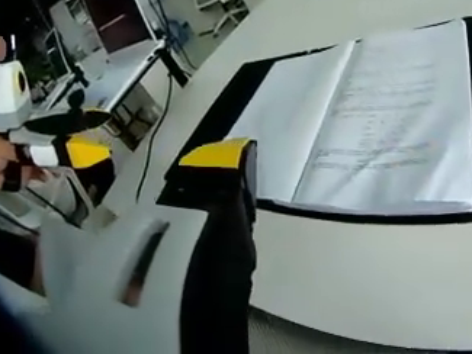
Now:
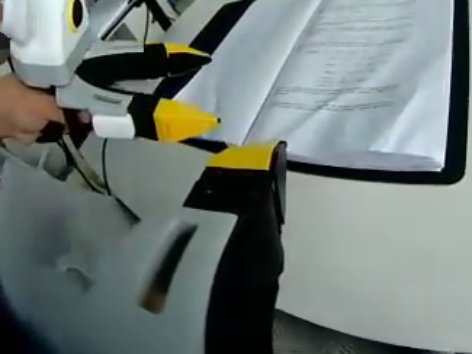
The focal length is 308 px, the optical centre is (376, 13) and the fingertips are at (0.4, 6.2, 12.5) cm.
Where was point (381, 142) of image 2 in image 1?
[423, 193]
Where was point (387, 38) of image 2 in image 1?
[414, 101]
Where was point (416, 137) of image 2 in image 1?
[452, 186]
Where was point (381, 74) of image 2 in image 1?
[413, 134]
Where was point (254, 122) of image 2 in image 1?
[300, 181]
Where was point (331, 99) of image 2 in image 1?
[372, 158]
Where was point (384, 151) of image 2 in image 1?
[426, 200]
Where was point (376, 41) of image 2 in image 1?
[405, 104]
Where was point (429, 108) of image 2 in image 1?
[459, 160]
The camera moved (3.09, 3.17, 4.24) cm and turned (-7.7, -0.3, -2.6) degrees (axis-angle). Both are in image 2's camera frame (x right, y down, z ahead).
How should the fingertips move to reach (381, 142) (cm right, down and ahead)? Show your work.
In image 1: (423, 193)
Lens distortion: too large to triangulate
Depth by eye ≈ 20.4 cm
Right of the camera ≈ 0.3 cm
Down from the camera ≈ 9.1 cm
From the fingertips = (right, down, depth) - fingertips = (0.3, 9.1, 20.4) - (0.4, 6.2, 12.5) = (-0.1, 2.9, 7.9) cm
Between the fingers? no
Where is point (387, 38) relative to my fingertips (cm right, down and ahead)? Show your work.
In image 1: (414, 101)
Lens distortion: small
Without the rotation = (414, 101) rotated by (7.7, 0.3, 2.6) degrees = (412, 59)
Disparity in x = 412 - 387 = 25 px
Pixels from centre = 412 - 376 = 36 px
Depth = (focal length * move right - pixels from centre * move ahead) / disparity = (308 * 3.09 - 36 * 4.24) / 25 = (951.72 - 152.64) / 25 = 799.08 / 25 = 32.0 cm
Right of the camera = (x - centre x) * depth / focal length = (387 - 376) * 32.0 / 308 = 1.1 cm
Down from the camera = (y - centre y) * depth / focal length = (38 - 13) * 32.0 / 308 = 2.6 cm
From the fingertips = (right, down, depth) - fingertips = (1.1, 2.6, 32.0) - (0.4, 6.2, 12.5) = (0.7, -3.6, 19.5) cm
Between the fingers? no
